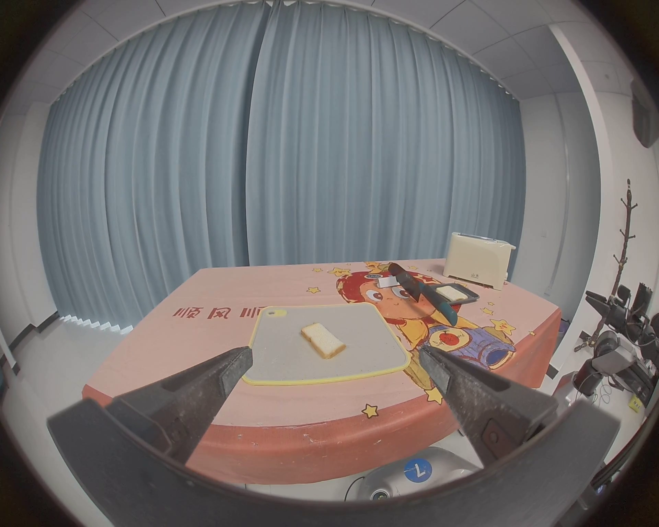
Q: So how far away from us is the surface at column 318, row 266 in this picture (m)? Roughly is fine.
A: That's 0.70 m.
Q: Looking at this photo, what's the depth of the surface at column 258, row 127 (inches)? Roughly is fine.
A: About 35 in from the camera.
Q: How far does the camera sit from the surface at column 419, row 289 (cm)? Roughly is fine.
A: 40 cm, roughly.
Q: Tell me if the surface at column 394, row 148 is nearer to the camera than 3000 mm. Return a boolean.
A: true
